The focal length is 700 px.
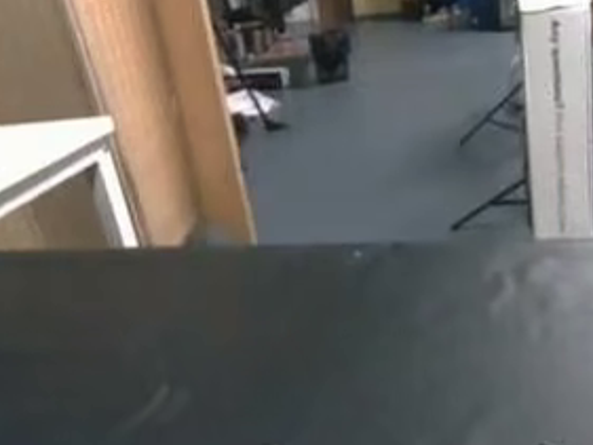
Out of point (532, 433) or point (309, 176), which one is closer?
point (532, 433)

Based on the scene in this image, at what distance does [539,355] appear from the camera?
0.430 m

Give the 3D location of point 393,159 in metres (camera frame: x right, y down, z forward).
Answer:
(0.479, -0.303, 3.399)

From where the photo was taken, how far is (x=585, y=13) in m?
1.123

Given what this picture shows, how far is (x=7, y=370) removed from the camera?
0.549m

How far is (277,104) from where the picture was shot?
482.3 centimetres

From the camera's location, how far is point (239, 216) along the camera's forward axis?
2.435 m

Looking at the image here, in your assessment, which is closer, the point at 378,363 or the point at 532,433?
the point at 532,433

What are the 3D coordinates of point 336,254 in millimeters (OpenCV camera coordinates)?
(37, 29, 627)

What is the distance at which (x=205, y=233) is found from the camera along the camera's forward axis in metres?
2.703

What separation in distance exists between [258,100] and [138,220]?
2.673m

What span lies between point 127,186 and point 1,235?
585 mm

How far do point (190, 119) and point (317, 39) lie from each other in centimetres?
305.4

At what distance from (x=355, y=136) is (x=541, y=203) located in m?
2.661

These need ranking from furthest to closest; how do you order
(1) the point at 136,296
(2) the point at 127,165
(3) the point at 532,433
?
1. (2) the point at 127,165
2. (1) the point at 136,296
3. (3) the point at 532,433

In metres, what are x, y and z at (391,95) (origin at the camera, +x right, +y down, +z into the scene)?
(0.622, -0.806, 4.539)

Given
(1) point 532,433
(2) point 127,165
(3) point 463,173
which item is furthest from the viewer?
(3) point 463,173

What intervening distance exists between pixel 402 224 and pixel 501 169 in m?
0.648

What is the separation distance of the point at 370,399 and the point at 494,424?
0.081m

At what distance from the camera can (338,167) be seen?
11.279ft

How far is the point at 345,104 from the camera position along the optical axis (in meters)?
4.567

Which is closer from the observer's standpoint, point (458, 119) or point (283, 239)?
point (283, 239)

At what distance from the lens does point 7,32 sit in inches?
87.49
